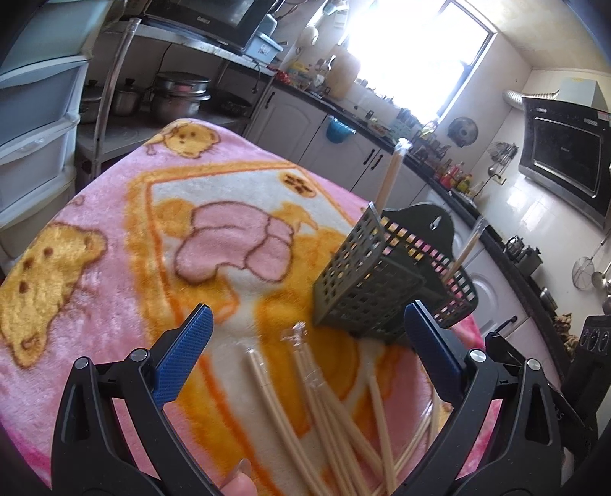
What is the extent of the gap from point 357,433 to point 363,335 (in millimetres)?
118

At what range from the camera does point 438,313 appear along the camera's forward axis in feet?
0.763

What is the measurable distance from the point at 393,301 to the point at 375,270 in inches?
2.02

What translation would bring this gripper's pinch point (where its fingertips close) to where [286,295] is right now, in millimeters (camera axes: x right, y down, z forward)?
(-19, 21, 116)

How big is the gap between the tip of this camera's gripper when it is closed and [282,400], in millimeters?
97

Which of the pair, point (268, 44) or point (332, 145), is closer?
point (268, 44)

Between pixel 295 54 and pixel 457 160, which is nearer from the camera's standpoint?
pixel 295 54

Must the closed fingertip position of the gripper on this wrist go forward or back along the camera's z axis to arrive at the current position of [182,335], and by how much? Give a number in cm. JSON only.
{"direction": "back", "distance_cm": 5.2}

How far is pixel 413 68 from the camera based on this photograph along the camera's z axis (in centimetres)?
152.1

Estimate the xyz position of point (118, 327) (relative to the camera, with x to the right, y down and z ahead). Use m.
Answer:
(-0.141, 0.063, 0.128)

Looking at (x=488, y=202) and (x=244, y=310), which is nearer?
(x=244, y=310)

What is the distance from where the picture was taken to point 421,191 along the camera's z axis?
1.468 metres

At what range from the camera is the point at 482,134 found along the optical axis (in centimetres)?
156.2

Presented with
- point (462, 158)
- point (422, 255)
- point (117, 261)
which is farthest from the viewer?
point (462, 158)

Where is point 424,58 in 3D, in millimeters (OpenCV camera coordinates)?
(1097, -1693, 1445)

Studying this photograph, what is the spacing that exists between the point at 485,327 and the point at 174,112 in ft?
4.364

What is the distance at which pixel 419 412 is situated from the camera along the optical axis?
0.659 feet

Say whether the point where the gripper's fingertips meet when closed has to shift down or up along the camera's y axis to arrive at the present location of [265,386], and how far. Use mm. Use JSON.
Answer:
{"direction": "down", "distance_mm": 79}

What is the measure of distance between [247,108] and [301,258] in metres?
1.271

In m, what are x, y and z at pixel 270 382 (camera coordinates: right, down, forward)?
(-0.028, 0.113, 0.166)

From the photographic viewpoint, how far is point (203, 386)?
0.136m

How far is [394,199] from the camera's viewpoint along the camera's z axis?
1.546m

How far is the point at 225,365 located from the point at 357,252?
0.154 metres

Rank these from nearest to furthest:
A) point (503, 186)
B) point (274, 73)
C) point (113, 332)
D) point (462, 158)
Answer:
point (113, 332) < point (274, 73) < point (503, 186) < point (462, 158)

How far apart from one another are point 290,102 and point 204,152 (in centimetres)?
117.4

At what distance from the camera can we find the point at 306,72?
1.481m

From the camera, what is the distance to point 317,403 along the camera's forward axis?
0.167 meters
